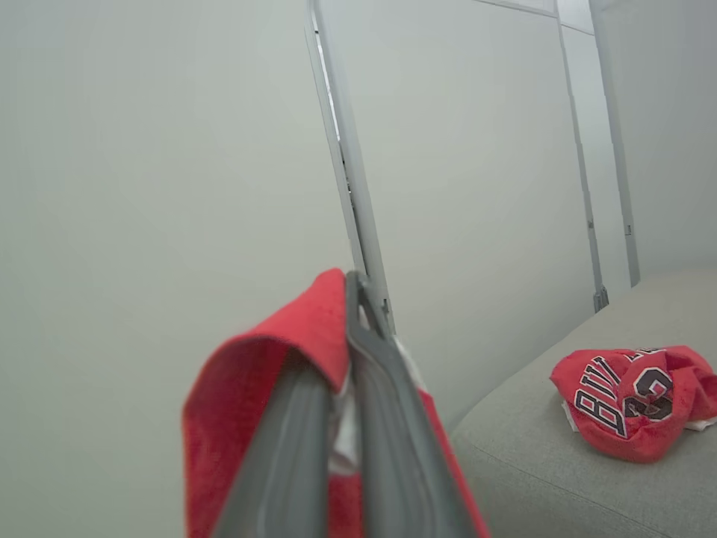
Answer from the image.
Measured from the camera, the closer of point (327,119) and point (703,155) is point (327,119).
Measured from the camera, the closer of point (29,419) and point (639,63) is point (29,419).
Measured from the camera, the closer of point (600,292) and point (39,202) is point (39,202).
